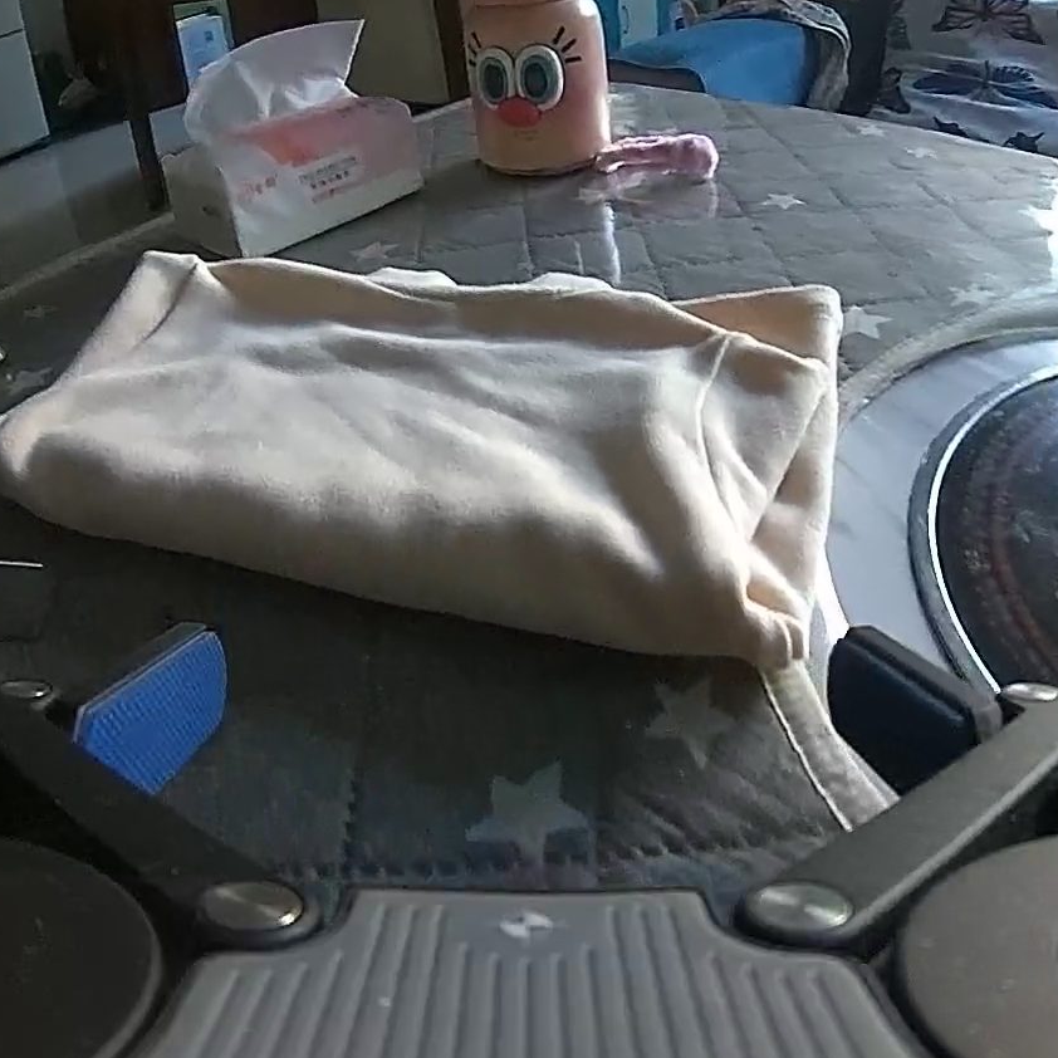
**Question:** To place the tissue box seen at column 277, row 181 at the cream garment seen at column 557, row 452, which direction across the image would it travel, left or right?
**Answer:** right

**Question:** quick one: does the tissue box seen at column 277, row 181 move right or left to get to the pink cartoon-eyed bottle?
**Answer:** right

**Question:** The cream garment seen at column 557, row 452 is fixed in place. Closer to the camera or farther from it: which way does the tissue box seen at column 277, row 181 have to go to reach it?
**Answer:** closer

**Question:** Picture-wise, does getting the cream garment seen at column 557, row 452 to the pink cartoon-eyed bottle require moving it down or up?
**Answer:** up

